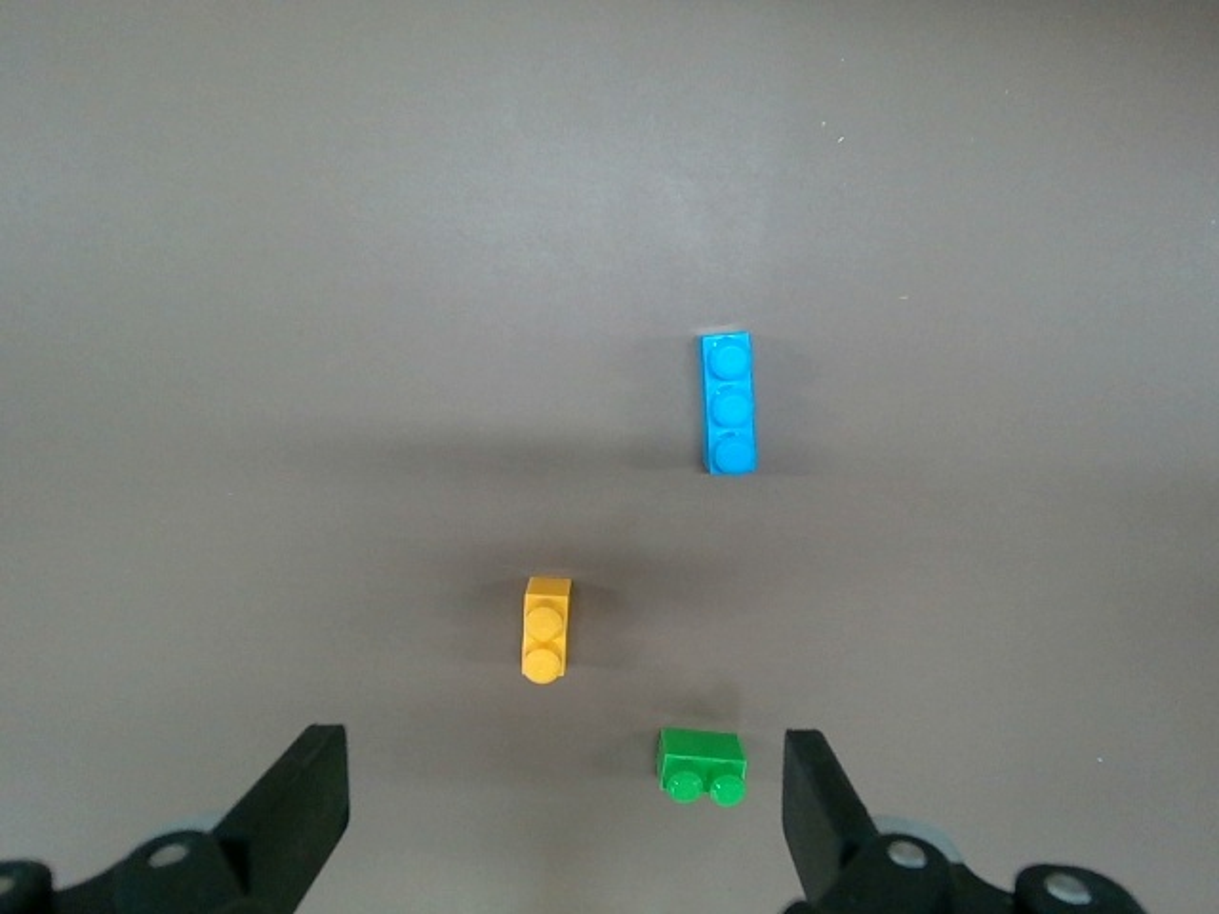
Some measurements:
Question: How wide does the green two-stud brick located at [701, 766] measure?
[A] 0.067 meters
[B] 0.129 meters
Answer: [A]

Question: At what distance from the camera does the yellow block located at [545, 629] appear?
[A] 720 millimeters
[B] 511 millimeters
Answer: [B]

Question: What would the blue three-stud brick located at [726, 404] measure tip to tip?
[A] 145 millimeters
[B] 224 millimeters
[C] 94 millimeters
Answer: [C]

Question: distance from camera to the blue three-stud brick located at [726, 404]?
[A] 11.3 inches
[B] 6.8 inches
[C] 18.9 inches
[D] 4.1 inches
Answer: [C]

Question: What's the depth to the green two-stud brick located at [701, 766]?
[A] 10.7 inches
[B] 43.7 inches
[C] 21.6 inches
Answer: [C]

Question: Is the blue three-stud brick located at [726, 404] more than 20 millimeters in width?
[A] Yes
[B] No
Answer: [A]

